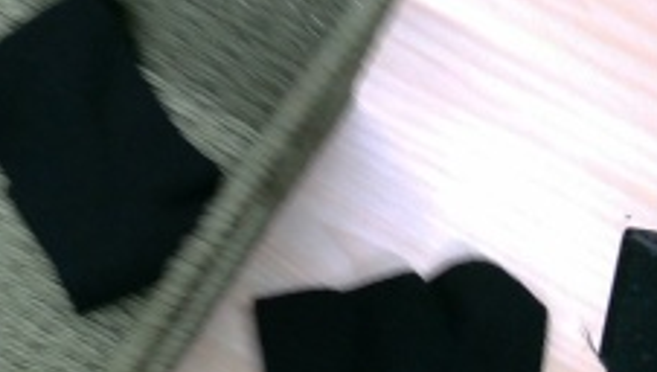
### whether the point at (x=213, y=225) is farther from the viewer than the point at (x=513, y=233)
No

### Is the point at (x=437, y=10) at a shallower depth than the point at (x=97, y=164)?
No

### Can you tell how far the point at (x=353, y=178) is from the camera?
~11.8 in

### Please tell me the depth of the point at (x=533, y=138) as seen from the camera.
~12.4 in

### What is the depth value of the point at (x=600, y=167)?
~12.5 in

### Can you measure the point at (x=513, y=233) to the point at (x=97, y=164)?
~7.5 in

